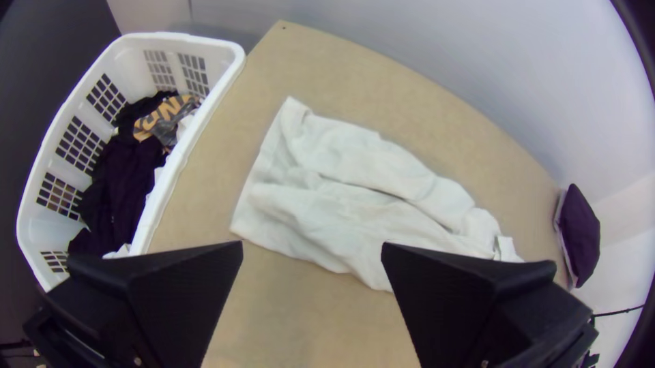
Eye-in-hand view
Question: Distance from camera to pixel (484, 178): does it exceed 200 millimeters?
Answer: yes

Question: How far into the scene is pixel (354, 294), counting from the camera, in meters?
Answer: 0.276 meters

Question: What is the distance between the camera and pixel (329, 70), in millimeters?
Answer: 376 millimeters

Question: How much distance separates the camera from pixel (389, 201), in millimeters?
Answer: 288 millimeters

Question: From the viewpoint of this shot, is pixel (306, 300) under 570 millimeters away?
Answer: yes

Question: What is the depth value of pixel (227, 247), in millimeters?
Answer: 91 millimeters

